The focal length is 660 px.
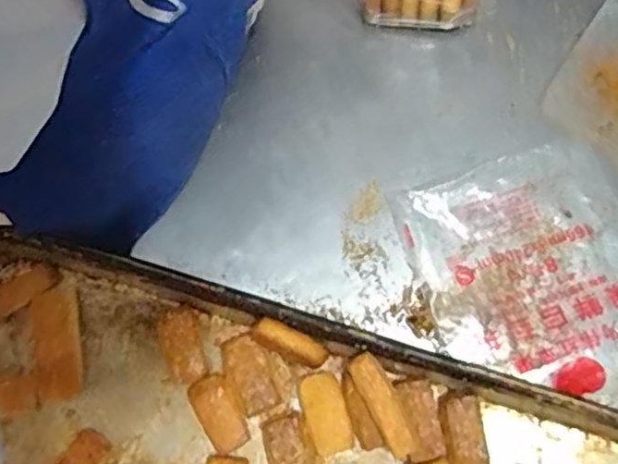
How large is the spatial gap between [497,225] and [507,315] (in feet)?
0.233

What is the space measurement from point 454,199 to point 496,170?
4.4 centimetres

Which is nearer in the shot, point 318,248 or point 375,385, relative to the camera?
point 375,385

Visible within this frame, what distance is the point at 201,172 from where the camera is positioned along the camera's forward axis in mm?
544

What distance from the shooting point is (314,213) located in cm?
53.7

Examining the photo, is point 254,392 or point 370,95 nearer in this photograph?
point 254,392

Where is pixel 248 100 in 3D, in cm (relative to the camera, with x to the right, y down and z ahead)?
(-5.1, -11.2, 55.3)

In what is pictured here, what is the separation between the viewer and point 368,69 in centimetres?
56.9

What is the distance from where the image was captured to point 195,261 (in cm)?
52.9

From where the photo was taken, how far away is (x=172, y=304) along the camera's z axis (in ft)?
1.718

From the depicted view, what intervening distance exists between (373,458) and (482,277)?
0.157m

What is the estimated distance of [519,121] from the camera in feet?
1.794

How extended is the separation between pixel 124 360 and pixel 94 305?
49mm

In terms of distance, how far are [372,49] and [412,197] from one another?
5.68 inches

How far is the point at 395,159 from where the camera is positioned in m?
0.548

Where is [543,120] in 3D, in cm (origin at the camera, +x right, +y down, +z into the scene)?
(19.8, -9.4, 54.6)

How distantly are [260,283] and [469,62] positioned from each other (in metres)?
0.260

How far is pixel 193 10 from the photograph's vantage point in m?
0.405

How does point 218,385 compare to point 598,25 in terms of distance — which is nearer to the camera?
point 218,385

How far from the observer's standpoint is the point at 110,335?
1.707 ft

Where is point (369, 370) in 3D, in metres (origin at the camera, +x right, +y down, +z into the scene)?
(0.042, 0.095, 0.473)
